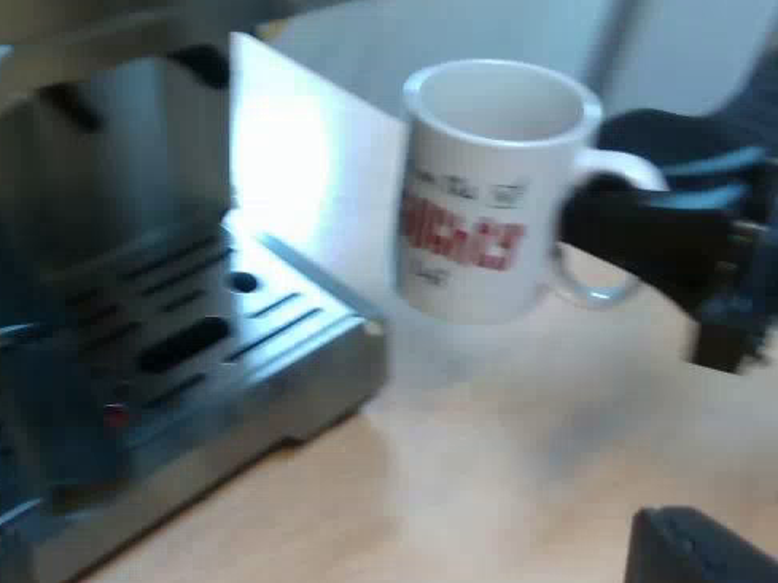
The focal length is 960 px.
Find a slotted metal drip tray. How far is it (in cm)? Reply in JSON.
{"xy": [264, 327], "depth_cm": 47.2}
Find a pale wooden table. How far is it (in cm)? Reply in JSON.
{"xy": [454, 510], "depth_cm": 47.9}
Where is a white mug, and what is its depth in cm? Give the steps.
Location: (486, 183)
Endpoints: (526, 310), (539, 66)
Size in pixels = sqrt((539 - 526)**2 + (310 - 66)**2) = 244 px
Actual size ~ 10.9 cm
Distance = focal length * actual size / size in pixels = 960 * 10.9 / 244 = 42.9 cm
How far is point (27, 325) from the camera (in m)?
0.238
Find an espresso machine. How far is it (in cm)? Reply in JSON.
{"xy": [104, 206], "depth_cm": 47.2}
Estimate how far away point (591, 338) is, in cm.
60.1
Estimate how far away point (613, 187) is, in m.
0.401
